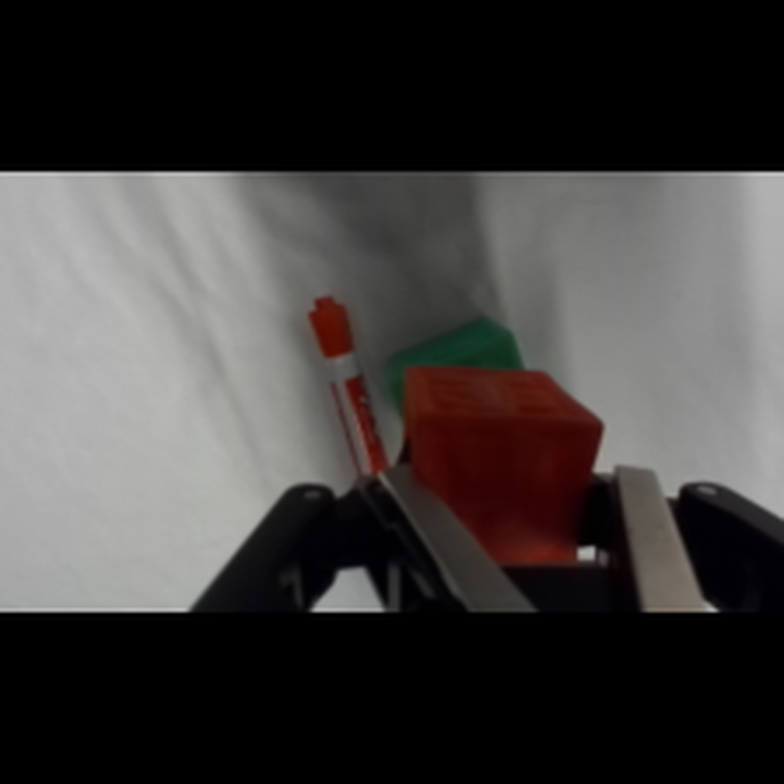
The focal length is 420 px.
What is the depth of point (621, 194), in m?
0.197
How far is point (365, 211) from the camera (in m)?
0.200
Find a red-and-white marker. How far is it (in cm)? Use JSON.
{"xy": [330, 323], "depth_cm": 20.3}
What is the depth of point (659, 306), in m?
0.210
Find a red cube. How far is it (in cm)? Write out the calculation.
Pixel: (512, 456)
Edges: (414, 467), (589, 467)
Span in pixels = 589 - 414 = 175 px
Real span ≈ 4.8 cm
Depth = focal length * real span / span in pixels = 420 * 4.8 / 175 = 11.5 cm
